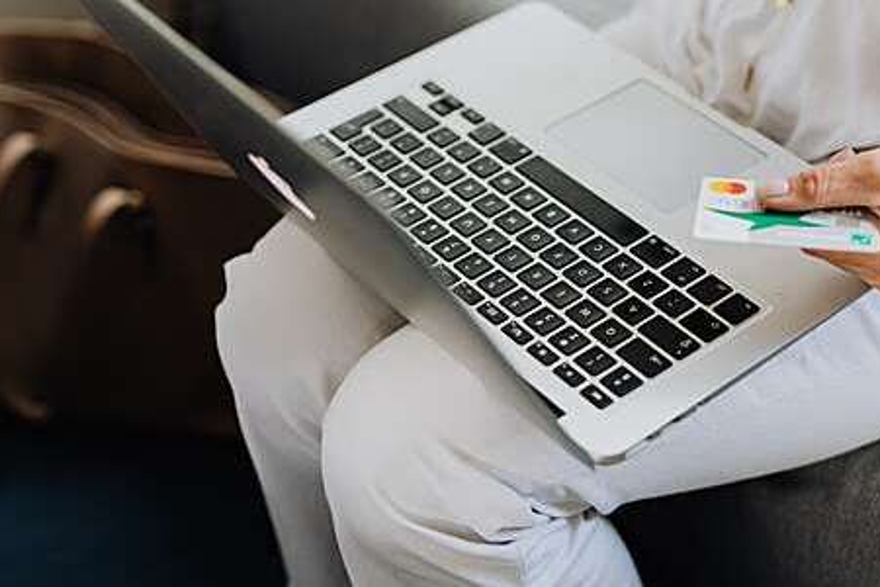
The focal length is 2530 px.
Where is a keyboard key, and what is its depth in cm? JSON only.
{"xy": [583, 200], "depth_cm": 121.9}
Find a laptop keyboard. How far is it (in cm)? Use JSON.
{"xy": [534, 247], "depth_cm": 120.1}
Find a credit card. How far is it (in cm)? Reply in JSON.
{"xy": [777, 227], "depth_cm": 113.0}
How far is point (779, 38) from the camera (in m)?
1.274
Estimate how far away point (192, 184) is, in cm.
148.9
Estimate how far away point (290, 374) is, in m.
1.271
